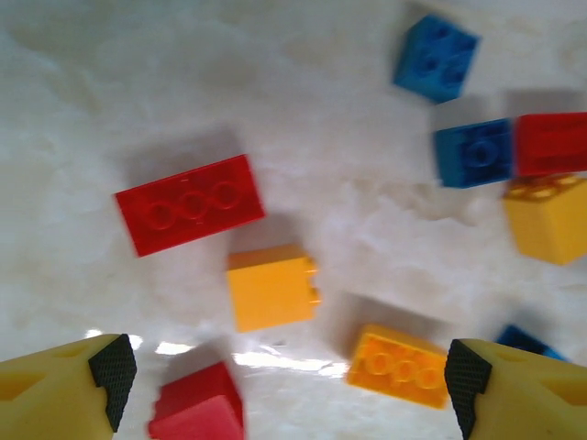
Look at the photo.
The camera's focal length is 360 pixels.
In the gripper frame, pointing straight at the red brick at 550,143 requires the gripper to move up.
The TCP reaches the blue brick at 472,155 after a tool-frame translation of 9.5 centimetres to the right, 2.2 centimetres up and 11.5 centimetres forward.
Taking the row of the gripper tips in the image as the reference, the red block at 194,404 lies below it.
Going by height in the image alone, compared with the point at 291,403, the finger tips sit higher.
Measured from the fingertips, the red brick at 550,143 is 18.9 centimetres away.
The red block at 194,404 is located 10.7 centimetres from the end effector's fingertips.
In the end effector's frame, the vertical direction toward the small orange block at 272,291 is down.
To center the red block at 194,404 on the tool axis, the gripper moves 4.6 centimetres to the left and 8.4 centimetres down.
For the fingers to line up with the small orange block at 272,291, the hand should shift 0.8 centimetres to the left.
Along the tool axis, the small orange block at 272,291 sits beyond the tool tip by 7.0 centimetres.
